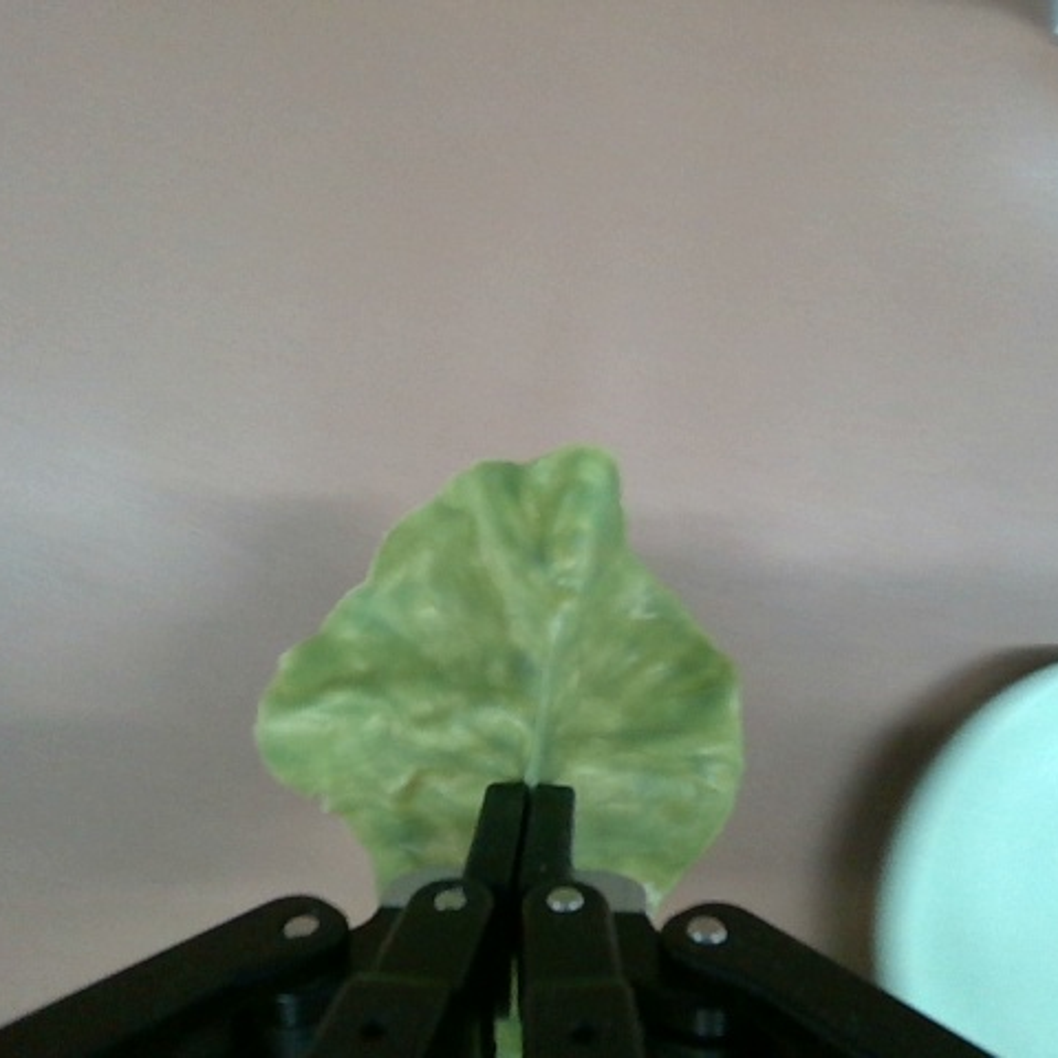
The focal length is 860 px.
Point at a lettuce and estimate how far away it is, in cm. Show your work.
Position in the image: (510, 644)
Edge pixels: (380, 551), (685, 869)
Apparent size = √((685 - 380)² + (869 - 551)²) = 441 px
Physical size ≈ 8.2 cm
Distance = focal length × physical size / apparent size = 860 × 8.2 / 441 = 16.0 cm
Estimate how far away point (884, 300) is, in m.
0.315
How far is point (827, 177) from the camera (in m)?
0.312
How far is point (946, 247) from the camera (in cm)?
32.0
